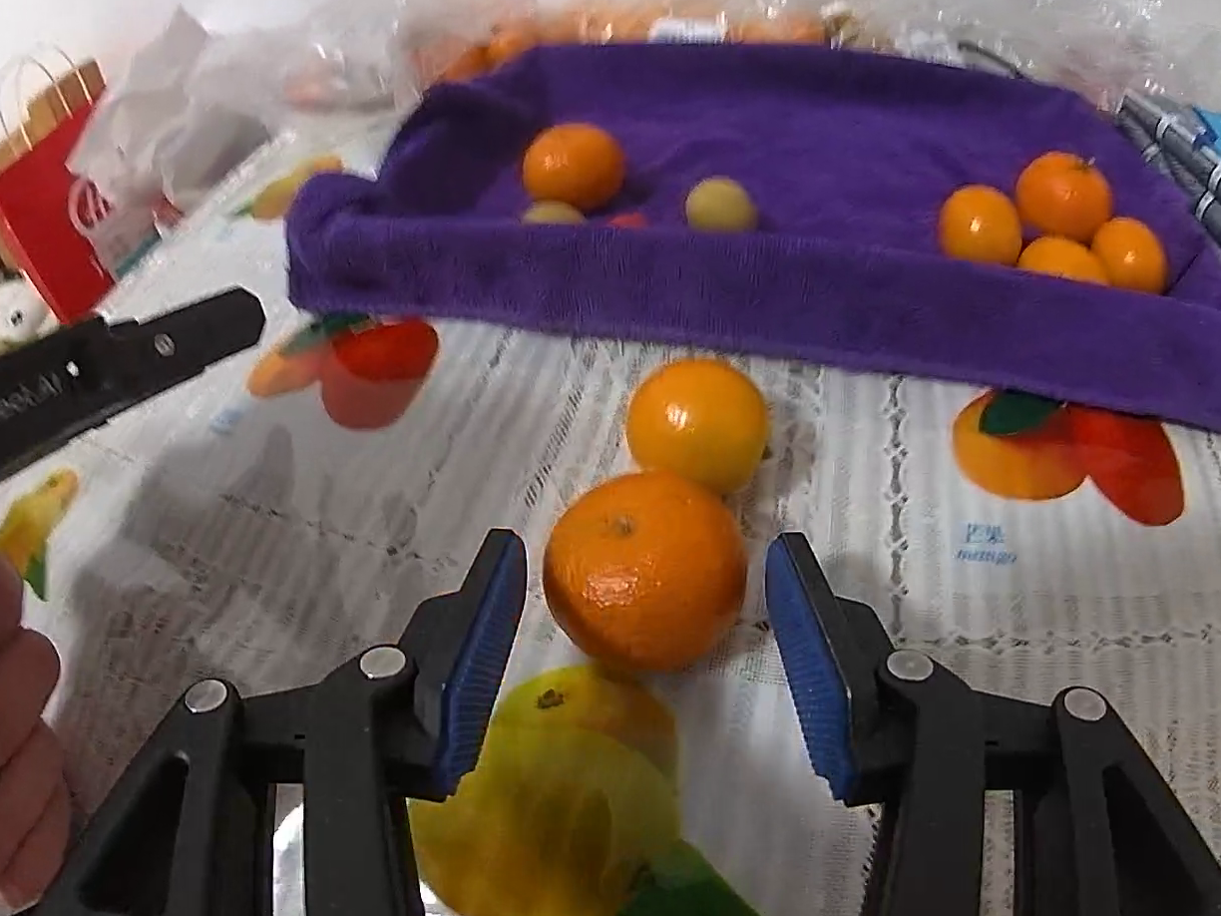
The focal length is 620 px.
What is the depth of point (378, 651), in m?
0.075
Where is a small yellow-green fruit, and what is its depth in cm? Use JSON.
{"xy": [719, 205], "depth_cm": 20.5}
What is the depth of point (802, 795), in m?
0.100
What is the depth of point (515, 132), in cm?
28.6
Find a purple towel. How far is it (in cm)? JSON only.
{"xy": [846, 151], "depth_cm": 26.7}
